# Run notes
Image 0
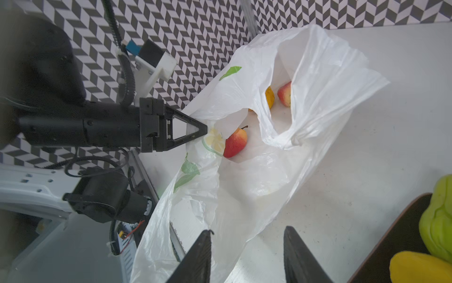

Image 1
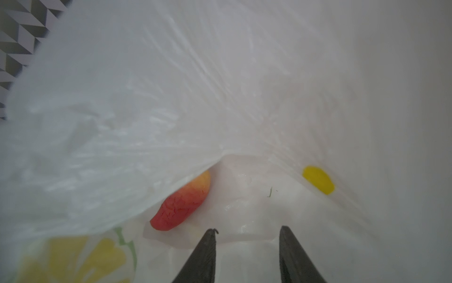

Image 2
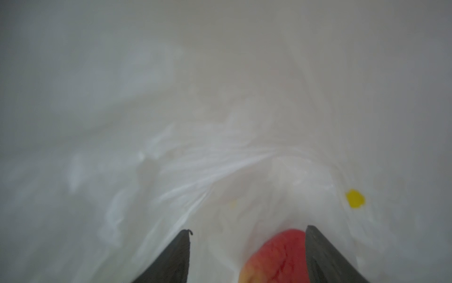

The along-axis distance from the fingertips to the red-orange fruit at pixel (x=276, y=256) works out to 3 cm.
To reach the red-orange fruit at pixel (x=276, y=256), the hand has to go right.
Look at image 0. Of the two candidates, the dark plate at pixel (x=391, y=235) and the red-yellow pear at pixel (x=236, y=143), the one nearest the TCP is the dark plate.
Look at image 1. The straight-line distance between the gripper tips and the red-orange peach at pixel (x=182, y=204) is 8 cm.
